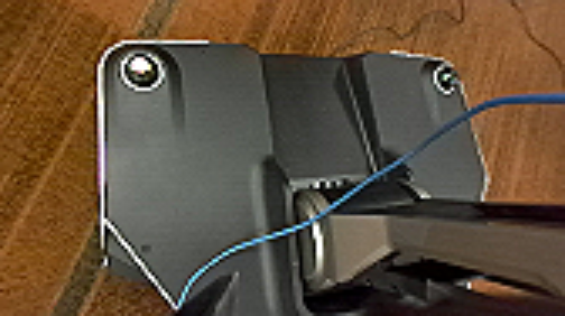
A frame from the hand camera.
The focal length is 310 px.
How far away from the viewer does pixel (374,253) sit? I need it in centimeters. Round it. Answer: 29 cm
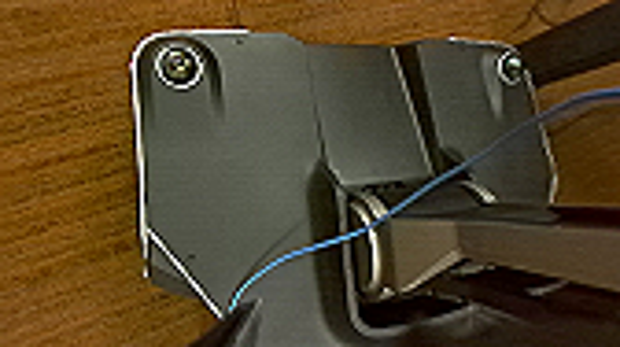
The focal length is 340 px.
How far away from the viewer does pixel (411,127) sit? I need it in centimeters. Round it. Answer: 54 cm
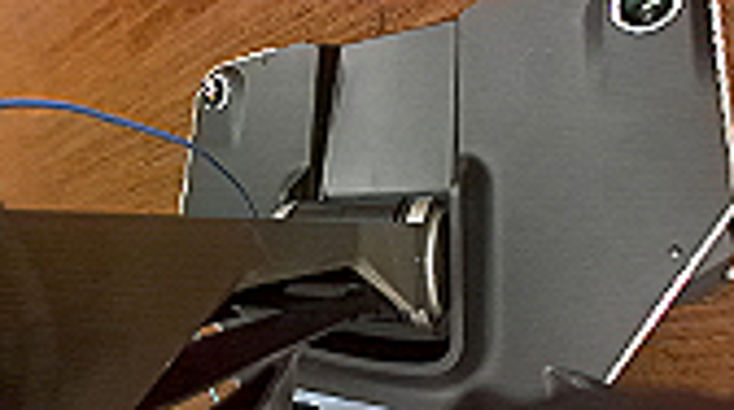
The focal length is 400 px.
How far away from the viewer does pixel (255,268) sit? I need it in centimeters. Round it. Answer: 16 cm
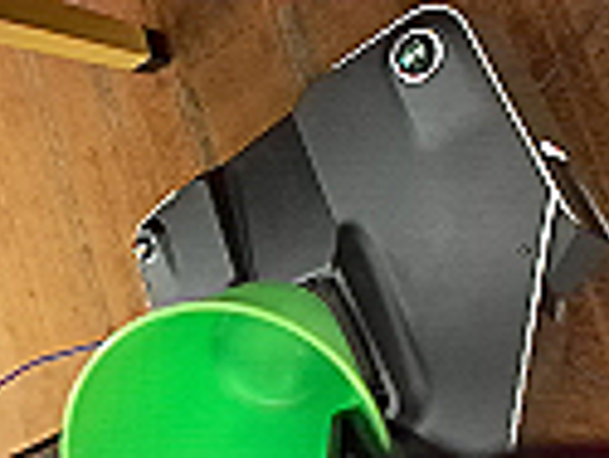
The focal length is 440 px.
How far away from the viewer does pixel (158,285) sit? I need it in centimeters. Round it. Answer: 75 cm
